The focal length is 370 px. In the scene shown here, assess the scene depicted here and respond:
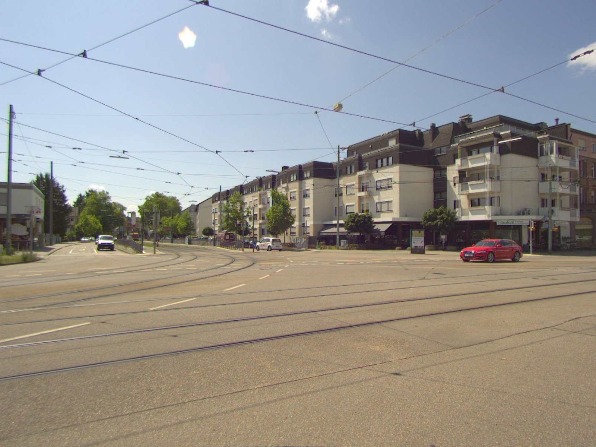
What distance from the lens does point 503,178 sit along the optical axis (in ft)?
131

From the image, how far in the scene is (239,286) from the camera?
35.8 ft

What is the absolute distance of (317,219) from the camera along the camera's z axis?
5572 cm

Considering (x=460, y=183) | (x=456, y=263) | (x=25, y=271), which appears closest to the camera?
(x=25, y=271)

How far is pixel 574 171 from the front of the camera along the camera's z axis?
47.2 m

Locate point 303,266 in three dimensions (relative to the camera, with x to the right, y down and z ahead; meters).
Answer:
(0.26, 1.97, 17.68)

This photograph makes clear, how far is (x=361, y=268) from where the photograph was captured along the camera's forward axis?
16.3 m

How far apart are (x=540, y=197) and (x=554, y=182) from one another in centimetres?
316

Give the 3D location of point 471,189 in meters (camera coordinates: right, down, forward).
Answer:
(19.23, -3.62, 41.25)

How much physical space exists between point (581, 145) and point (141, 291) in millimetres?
57167

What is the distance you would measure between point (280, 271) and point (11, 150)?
27.5 m

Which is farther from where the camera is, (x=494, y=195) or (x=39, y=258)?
(x=494, y=195)

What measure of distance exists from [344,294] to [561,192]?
46.3 m

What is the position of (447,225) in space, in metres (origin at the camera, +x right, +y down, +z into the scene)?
(16.34, 0.19, 40.34)

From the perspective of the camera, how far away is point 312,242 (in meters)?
47.7

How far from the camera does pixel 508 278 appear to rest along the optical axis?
13121 millimetres

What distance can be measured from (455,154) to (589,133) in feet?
67.5

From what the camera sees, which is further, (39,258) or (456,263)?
(39,258)

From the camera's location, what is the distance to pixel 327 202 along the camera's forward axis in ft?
186

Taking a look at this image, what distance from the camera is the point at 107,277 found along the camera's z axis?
43.3 ft

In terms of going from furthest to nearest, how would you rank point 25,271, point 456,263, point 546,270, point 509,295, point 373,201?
1. point 373,201
2. point 456,263
3. point 546,270
4. point 25,271
5. point 509,295

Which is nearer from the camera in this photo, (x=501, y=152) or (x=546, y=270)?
(x=546, y=270)

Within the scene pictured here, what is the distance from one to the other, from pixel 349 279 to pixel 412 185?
36.7m
